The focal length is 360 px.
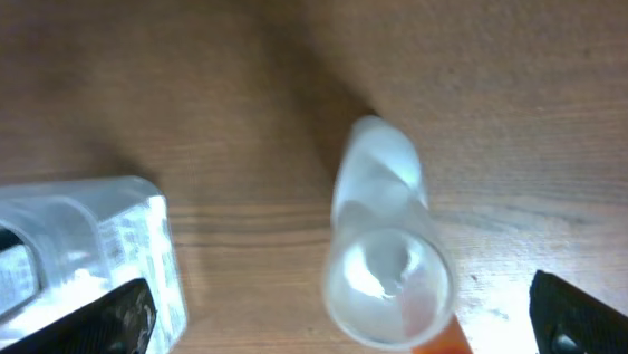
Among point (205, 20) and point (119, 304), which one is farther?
point (205, 20)

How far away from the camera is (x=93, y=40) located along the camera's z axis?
0.721 ft

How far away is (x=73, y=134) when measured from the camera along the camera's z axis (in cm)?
23.4

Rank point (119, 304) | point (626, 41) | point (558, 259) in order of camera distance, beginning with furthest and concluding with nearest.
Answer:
point (558, 259) > point (626, 41) > point (119, 304)

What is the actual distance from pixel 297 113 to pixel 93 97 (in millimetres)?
128

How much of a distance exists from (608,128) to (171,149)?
0.855ft

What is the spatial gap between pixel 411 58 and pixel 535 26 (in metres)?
0.070

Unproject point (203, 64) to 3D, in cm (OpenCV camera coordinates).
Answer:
(-6.6, -6.7, 21.6)

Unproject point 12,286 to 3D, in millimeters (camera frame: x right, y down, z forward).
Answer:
(-185, 67, 229)

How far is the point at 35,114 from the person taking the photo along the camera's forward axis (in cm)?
23.4

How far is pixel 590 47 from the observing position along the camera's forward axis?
7.54 inches

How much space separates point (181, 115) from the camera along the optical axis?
0.224 meters

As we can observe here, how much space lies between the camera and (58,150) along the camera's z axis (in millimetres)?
237

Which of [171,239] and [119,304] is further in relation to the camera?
[171,239]

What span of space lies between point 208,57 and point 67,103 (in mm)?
96

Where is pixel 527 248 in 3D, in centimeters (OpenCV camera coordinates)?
(13.2, 4.4, 22.0)

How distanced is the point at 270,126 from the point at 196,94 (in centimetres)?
4.9

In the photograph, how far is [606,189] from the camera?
0.207 meters

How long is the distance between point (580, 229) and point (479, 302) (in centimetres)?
7.6

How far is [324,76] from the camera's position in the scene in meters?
0.210

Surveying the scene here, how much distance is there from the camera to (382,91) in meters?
0.208

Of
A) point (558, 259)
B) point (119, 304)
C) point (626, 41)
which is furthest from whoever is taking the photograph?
point (558, 259)

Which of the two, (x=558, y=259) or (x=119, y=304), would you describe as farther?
(x=558, y=259)
